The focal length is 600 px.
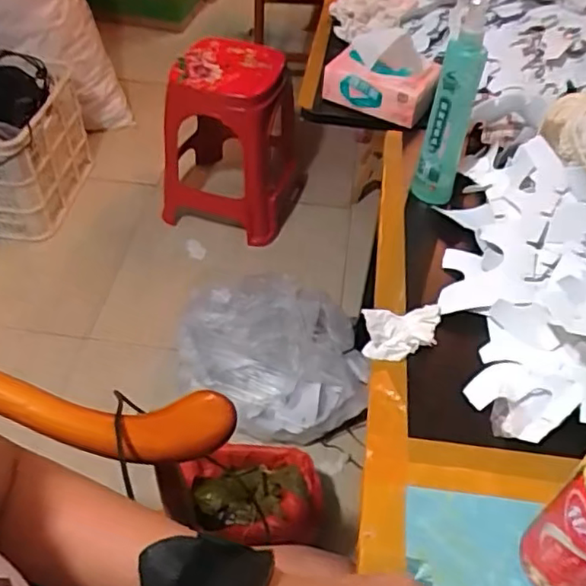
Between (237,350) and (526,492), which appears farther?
(237,350)

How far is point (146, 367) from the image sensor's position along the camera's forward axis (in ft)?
4.486

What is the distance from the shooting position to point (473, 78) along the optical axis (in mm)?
584

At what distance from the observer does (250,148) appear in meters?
1.445

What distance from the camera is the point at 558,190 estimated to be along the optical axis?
62.9 centimetres

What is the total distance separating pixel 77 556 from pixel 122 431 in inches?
7.45

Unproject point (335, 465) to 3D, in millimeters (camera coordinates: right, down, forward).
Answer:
(91, 365, 1280)

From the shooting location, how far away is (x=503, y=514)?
454 mm

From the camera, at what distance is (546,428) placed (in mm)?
493

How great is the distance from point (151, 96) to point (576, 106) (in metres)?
1.489

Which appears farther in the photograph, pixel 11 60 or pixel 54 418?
pixel 11 60

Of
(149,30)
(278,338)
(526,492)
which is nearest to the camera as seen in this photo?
(526,492)

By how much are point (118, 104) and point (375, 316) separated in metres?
1.423

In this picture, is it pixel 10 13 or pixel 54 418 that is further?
pixel 10 13

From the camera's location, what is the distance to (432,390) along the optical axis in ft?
1.742

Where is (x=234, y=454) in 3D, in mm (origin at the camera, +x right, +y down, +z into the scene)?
(-108, 296, 1104)

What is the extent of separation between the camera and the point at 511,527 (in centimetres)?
44.8

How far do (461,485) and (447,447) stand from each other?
3.4cm

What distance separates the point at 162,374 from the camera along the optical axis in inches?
53.51

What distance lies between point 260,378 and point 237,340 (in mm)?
93

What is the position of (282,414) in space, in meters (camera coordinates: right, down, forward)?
(-0.021, 0.251, 1.250)

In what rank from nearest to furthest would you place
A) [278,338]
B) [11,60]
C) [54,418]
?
[54,418] < [278,338] < [11,60]

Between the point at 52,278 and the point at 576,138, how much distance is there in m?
1.206
